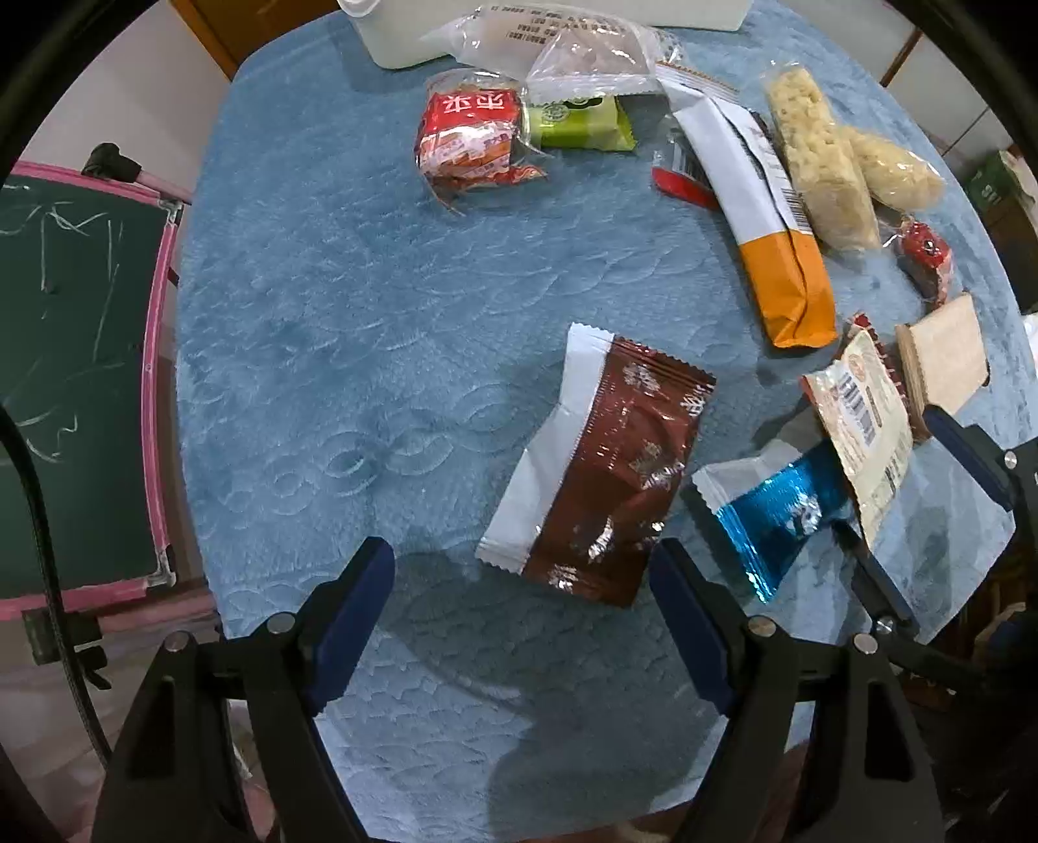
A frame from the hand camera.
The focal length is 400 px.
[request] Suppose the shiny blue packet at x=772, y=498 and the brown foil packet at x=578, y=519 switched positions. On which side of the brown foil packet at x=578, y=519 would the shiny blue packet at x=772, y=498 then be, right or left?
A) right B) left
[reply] B
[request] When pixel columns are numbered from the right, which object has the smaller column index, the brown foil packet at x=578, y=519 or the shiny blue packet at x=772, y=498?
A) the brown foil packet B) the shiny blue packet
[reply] B
